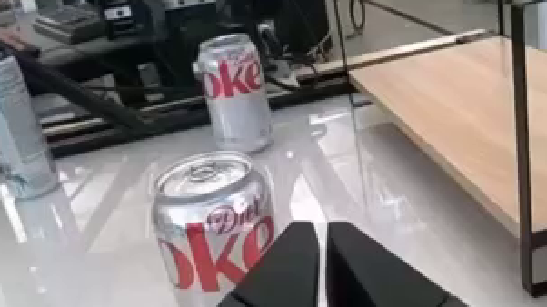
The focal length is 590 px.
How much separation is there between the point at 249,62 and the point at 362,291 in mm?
552

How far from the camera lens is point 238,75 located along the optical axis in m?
0.613

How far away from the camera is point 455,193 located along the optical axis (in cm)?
49.0

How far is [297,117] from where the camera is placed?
0.731m

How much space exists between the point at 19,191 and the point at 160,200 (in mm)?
413

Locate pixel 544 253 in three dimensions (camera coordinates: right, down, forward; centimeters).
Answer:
(17.6, 6.5, 38.2)

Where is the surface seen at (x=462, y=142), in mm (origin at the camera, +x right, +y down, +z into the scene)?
(149, -9, 461)

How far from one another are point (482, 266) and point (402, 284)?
1.115 feet

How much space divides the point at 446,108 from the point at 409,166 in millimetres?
63

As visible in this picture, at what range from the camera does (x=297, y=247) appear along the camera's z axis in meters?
0.092

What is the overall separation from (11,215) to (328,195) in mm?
334

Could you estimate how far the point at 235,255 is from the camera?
0.295m

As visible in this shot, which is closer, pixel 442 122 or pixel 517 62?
pixel 517 62

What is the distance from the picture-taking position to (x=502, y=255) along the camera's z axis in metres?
0.396

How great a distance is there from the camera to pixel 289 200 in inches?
20.72

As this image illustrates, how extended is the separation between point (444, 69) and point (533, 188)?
269 millimetres

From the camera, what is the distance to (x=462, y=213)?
1.501 ft

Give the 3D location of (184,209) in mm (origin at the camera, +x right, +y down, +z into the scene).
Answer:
(-44, 28, 291)

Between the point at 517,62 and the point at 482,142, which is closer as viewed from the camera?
the point at 517,62

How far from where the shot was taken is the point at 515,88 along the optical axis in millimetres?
326
